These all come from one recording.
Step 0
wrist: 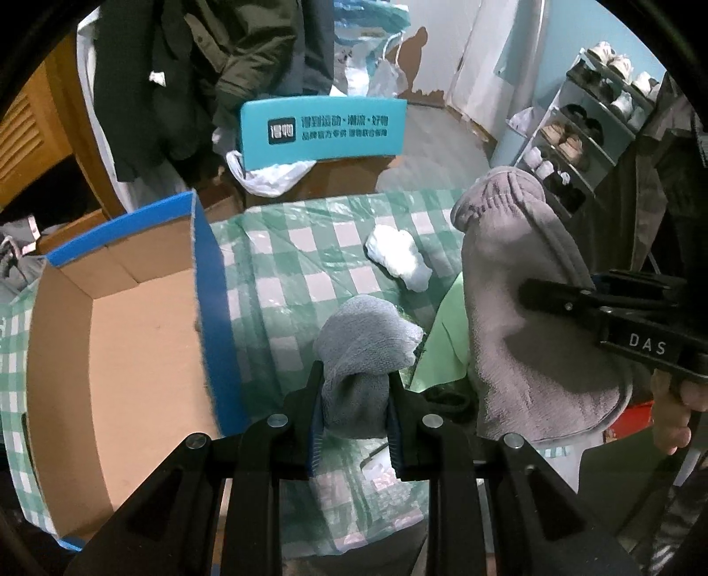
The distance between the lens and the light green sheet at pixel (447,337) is 0.298 meters.
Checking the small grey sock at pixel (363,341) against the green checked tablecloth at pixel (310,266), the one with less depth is the small grey sock.
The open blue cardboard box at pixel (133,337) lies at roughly 0.242 meters from the camera.
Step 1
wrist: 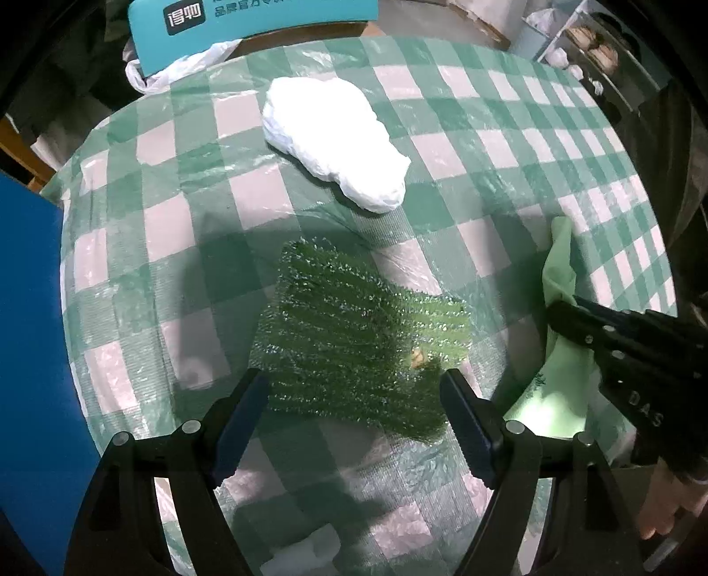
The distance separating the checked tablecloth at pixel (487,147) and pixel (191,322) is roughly 0.226 meters.
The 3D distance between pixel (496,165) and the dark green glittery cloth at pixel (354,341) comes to 0.163 meters.
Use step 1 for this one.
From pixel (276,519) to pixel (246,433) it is 0.076 meters.
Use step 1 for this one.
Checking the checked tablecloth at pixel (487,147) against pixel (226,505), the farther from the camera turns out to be the checked tablecloth at pixel (487,147).
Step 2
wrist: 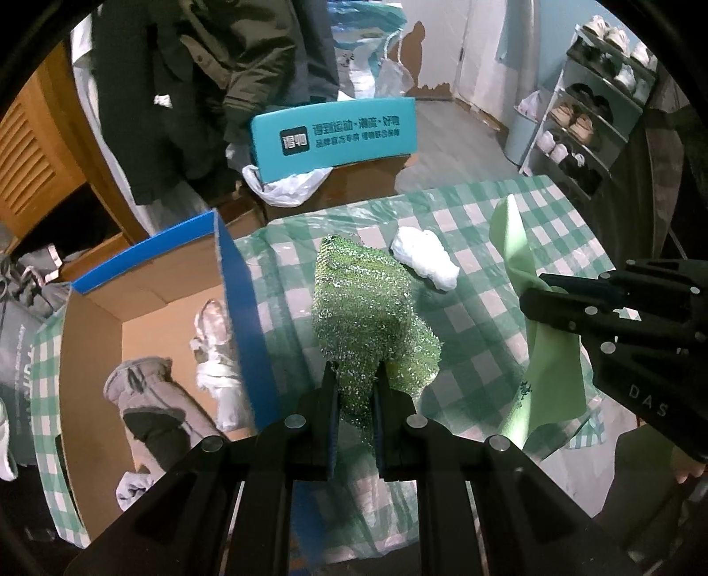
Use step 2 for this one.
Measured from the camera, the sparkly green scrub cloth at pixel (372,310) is 0.116 meters away.
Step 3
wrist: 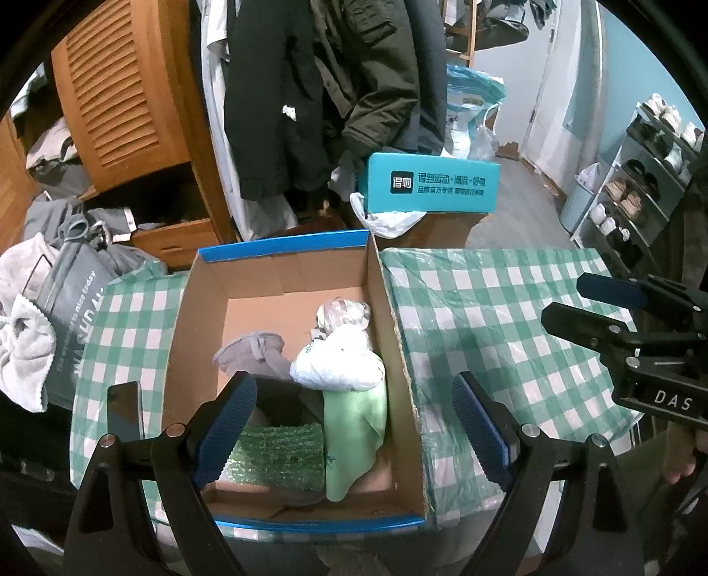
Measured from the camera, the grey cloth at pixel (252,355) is 0.279 meters away.
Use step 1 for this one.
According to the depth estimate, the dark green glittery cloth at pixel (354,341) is 0.128 meters from the camera.
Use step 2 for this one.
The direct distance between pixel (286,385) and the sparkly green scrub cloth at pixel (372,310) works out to 0.177 meters.
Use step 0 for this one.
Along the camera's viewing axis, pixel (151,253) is 0.237 meters out.
